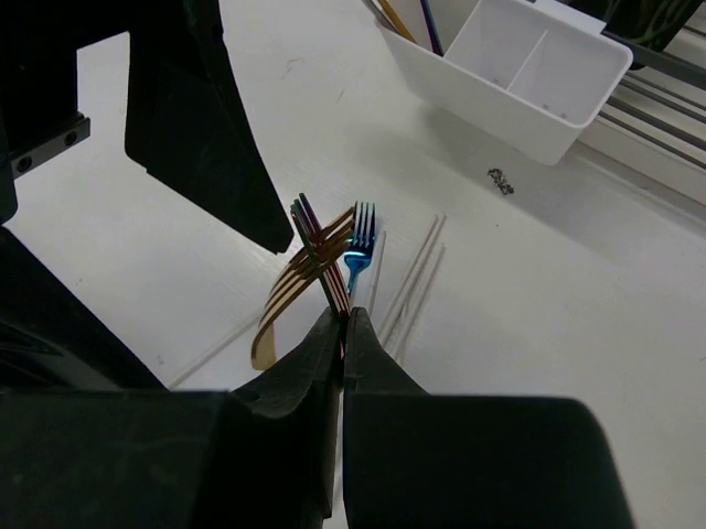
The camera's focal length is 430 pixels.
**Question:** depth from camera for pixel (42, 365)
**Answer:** 108 millimeters

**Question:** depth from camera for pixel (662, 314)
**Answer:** 335 millimeters

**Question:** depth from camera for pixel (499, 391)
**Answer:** 337 millimeters

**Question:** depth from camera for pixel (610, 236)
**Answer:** 355 millimeters

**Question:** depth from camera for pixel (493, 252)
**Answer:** 365 millimeters

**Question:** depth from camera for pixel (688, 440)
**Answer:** 312 millimeters

